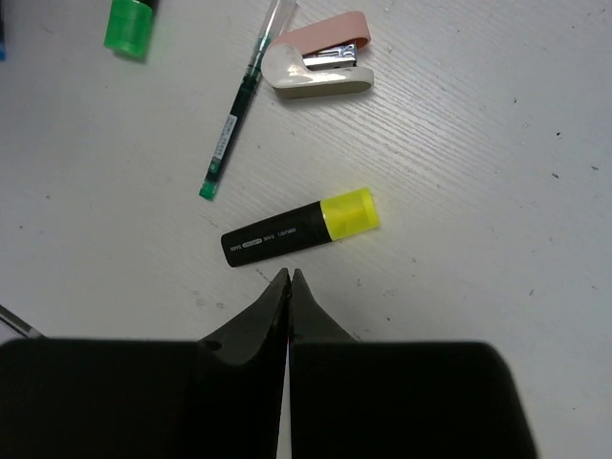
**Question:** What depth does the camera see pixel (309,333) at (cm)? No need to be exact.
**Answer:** Its depth is about 8cm.

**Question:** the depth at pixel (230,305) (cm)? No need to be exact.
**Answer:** 27cm.

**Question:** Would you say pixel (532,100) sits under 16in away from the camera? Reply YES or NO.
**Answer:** YES.

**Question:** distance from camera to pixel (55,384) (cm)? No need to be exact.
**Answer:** It's about 3cm away.

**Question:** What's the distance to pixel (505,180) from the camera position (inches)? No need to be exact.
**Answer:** I'd estimate 9in.

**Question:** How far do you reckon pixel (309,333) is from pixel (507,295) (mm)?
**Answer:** Roughly 202mm.

